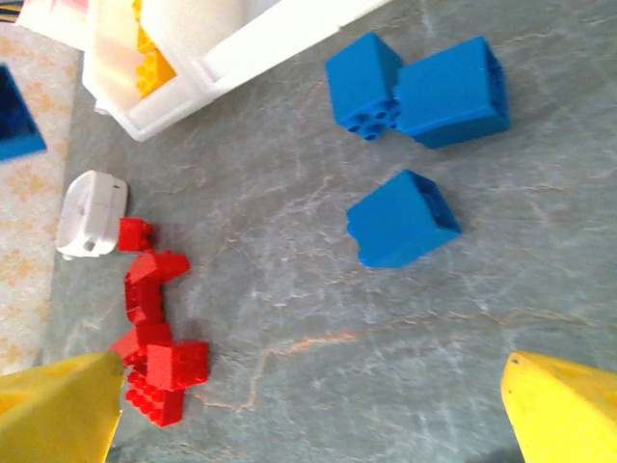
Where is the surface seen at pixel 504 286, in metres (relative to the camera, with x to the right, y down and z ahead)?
(0.086, 0.026, 0.168)

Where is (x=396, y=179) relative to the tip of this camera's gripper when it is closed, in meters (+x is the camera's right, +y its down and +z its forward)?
(0.038, -0.057, 0.080)

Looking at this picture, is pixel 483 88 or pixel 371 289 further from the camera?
pixel 371 289

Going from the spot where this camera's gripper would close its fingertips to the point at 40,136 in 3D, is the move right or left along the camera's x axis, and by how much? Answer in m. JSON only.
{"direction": "left", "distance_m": 0.116}

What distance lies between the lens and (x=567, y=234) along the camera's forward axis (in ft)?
0.506

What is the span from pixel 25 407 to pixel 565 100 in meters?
0.202

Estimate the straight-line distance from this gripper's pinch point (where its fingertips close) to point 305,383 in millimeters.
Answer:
157

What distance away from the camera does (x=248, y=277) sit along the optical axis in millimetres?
281

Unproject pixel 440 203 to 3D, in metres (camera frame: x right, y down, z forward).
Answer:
(0.062, -0.012, 0.184)

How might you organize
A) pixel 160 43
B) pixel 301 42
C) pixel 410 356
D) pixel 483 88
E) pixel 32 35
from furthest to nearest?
pixel 32 35 → pixel 160 43 → pixel 301 42 → pixel 410 356 → pixel 483 88

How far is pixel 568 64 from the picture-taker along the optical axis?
16.0cm

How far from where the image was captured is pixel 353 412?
212mm

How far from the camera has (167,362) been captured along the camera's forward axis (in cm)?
28.5

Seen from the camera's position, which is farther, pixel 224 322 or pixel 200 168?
pixel 200 168

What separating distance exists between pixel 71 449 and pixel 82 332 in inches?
19.27

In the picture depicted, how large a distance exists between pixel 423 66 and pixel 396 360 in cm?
14.6

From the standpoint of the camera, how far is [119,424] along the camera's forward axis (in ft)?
1.296

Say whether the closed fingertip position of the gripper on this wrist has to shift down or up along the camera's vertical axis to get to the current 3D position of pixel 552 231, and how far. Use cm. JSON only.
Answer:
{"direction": "up", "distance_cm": 3.4}

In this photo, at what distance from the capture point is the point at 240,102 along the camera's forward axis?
308mm

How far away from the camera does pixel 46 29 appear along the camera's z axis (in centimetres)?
38.5

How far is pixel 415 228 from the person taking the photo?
0.538 ft

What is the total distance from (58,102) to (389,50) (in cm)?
67.4

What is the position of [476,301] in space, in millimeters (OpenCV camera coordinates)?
(77, 34, 175)

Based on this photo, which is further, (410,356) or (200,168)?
(200,168)

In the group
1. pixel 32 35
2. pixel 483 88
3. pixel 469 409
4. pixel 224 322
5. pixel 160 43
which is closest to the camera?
pixel 483 88

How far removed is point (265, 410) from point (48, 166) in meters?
0.618

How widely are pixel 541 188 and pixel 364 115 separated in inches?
3.53
